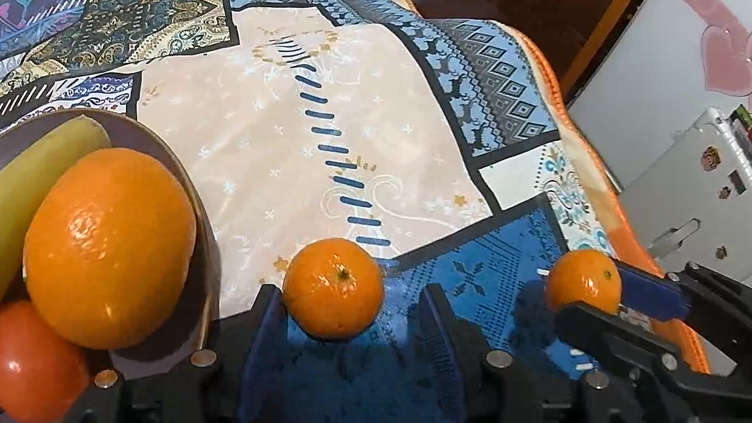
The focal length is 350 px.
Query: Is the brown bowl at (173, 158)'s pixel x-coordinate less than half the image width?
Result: Yes
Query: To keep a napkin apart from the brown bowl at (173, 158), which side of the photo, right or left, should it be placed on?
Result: Right
